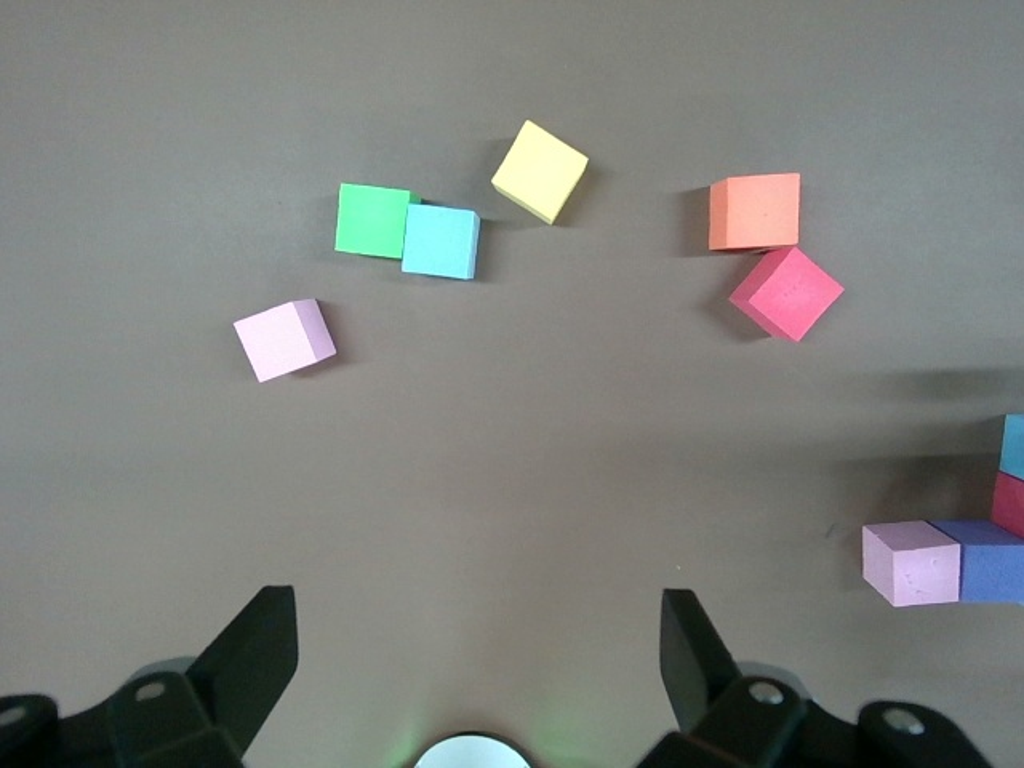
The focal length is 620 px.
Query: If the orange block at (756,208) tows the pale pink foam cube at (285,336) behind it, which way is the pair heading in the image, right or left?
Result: right
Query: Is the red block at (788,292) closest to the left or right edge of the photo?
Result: right
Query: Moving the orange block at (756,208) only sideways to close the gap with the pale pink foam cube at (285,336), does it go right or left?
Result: left
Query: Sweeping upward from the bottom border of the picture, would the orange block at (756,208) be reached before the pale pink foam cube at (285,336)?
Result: no
